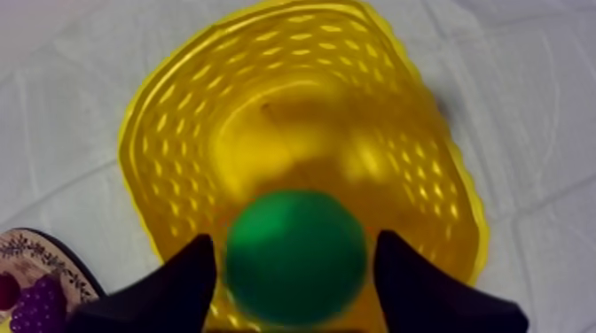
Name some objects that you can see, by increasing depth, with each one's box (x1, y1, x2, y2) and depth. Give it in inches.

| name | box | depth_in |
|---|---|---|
| purple grape bunch | [10, 275, 67, 333] | 10.3 |
| yellow plastic basket | [119, 0, 489, 331] | 11.0 |
| decorative plate | [0, 228, 105, 313] | 11.6 |

